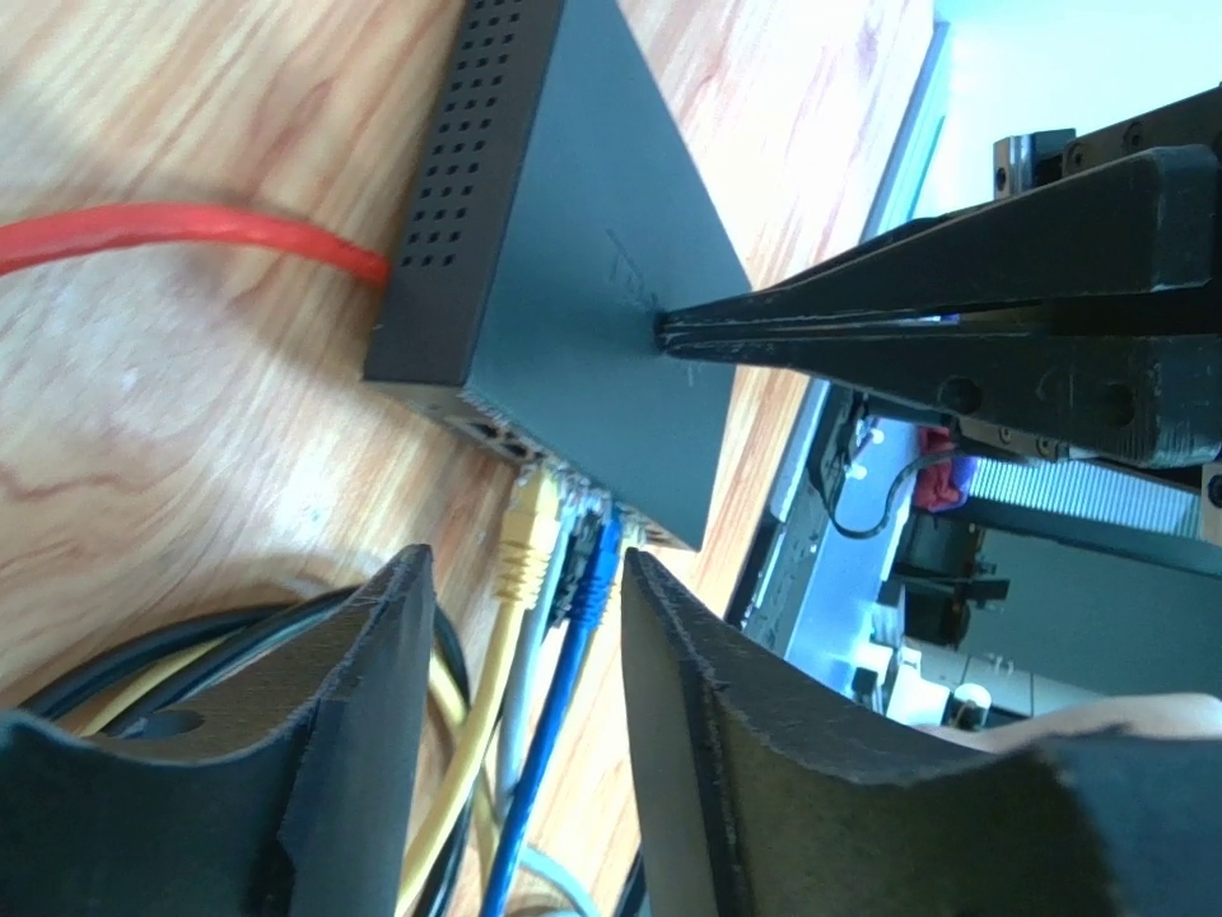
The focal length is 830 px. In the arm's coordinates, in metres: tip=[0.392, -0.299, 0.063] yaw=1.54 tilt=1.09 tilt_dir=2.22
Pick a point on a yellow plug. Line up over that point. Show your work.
Yellow plug: at (532, 526)
Going straight down, the gripper lands at: (330, 516)
Offset right in the picture ≈ 0.035 m
Offset up in the picture ≈ -0.006 m
Picture right, in the arm's axes = (cos(yaw), sin(yaw)) = (cos(1.54), sin(1.54)) = (0.031, 1.000)
Picture up, in the arm's axes = (-sin(yaw), cos(yaw)) = (-1.000, 0.031)
Move = offset right · picture right + offset up · picture up = 0.035 · (0.031, 1.000) + (-0.006) · (-1.000, 0.031) = (0.007, 0.035) m
Target = tip + move = (0.392, -0.299) + (0.007, 0.035) = (0.399, -0.264) m
Distance to move = √(0.007² + 0.035²) = 0.036 m
Lined up before the move (within 0.02 m)? 0.036 ≥ 0.02, so no
